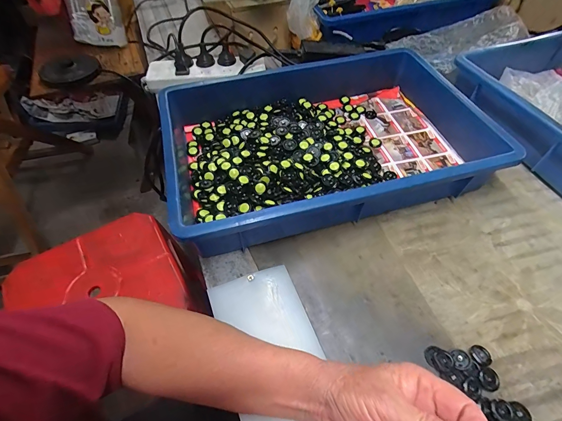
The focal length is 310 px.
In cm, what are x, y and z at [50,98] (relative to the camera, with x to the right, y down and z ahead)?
(-99.1, -48.2, 131.4)

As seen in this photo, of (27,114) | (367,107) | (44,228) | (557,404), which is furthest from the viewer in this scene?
(27,114)

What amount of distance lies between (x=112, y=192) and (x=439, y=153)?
1.20 meters

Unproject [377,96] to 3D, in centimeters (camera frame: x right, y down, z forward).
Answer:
(17.4, -20.6, 55.3)

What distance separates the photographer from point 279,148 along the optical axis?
449mm

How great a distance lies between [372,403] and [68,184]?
4.641 feet

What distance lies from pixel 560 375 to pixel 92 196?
1413mm

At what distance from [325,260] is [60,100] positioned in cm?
148.9

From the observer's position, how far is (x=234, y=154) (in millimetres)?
445

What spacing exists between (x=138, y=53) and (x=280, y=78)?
0.47m

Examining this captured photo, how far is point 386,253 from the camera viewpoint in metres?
0.38

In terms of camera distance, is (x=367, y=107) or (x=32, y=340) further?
(x=367, y=107)

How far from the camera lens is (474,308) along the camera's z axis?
0.34 m

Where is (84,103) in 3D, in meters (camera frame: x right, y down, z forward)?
(-0.907, -0.495, 1.412)

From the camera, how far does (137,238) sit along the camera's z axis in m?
0.59

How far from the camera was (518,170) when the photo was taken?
1.467ft

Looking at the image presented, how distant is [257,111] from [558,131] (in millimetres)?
414

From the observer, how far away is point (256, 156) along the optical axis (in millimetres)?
442

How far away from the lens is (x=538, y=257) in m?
0.37

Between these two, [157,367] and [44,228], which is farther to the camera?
[44,228]

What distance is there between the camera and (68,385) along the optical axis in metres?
0.21

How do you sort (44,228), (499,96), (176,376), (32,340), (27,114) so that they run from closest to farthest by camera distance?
(32,340) → (176,376) → (499,96) → (44,228) → (27,114)

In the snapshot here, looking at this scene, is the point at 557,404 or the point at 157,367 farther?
the point at 557,404
